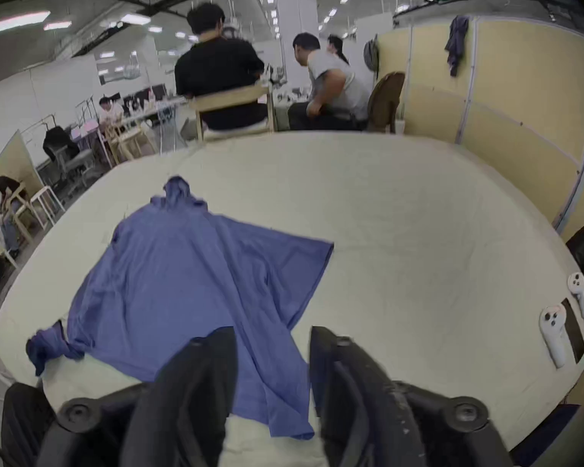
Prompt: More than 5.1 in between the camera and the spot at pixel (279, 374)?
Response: Yes.

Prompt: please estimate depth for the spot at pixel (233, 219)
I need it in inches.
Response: 19 in.

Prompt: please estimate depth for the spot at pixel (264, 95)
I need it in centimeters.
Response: 115 cm.

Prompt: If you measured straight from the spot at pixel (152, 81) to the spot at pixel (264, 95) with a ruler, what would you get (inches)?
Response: 295 in.

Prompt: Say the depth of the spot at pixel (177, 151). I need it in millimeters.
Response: 935 mm.

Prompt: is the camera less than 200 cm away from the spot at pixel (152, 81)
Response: No.

